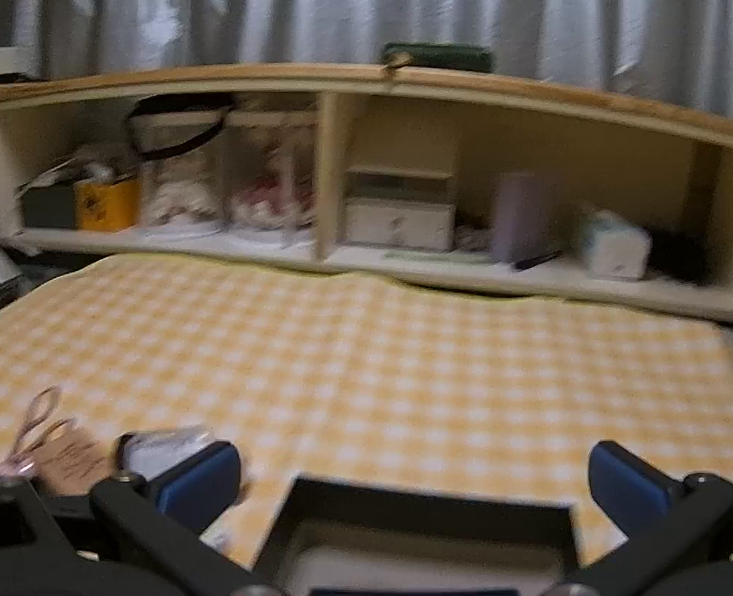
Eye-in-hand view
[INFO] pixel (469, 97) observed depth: 65 centimetres
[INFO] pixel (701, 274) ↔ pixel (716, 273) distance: 4 centimetres
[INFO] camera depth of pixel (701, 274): 79 centimetres
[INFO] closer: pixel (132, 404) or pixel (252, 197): Pixel (132, 404)
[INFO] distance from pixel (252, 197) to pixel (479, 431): 55 centimetres
